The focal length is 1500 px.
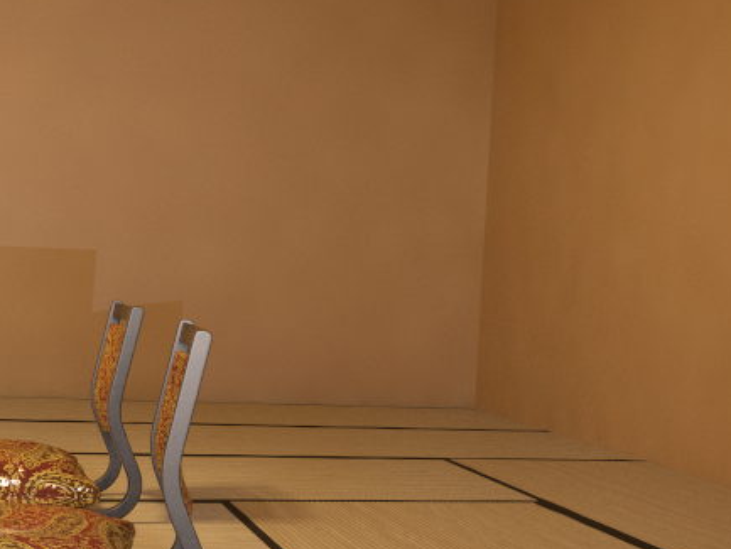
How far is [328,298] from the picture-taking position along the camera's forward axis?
7.34m

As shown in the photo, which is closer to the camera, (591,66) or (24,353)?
(591,66)

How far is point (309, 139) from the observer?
7.30 meters

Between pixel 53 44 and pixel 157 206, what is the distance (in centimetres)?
88

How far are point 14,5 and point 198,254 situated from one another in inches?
55.3

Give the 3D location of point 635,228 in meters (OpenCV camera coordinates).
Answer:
(1.07, -0.18, 5.87)

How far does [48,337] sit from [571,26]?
2774mm

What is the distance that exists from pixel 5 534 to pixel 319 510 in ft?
4.96

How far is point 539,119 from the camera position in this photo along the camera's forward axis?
22.7ft

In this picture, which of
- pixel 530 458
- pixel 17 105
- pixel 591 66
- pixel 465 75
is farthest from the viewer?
pixel 465 75

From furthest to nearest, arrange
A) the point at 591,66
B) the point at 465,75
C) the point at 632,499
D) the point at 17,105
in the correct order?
the point at 465,75, the point at 17,105, the point at 591,66, the point at 632,499

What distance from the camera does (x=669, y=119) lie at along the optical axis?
5633 millimetres

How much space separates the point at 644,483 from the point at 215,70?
319 cm

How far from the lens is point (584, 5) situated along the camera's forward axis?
6467 millimetres

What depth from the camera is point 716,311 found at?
5.20 meters

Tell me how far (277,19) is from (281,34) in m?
0.07

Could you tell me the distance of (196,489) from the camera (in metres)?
4.44

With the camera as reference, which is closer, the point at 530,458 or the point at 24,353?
the point at 530,458

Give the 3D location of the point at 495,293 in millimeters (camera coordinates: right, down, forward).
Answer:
(642, 92, 7346)

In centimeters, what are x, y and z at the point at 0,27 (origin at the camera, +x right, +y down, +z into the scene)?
(-165, -112, 691)

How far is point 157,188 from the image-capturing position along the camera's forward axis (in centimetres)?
711

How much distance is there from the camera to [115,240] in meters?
7.06

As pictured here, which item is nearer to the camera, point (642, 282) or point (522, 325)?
point (642, 282)
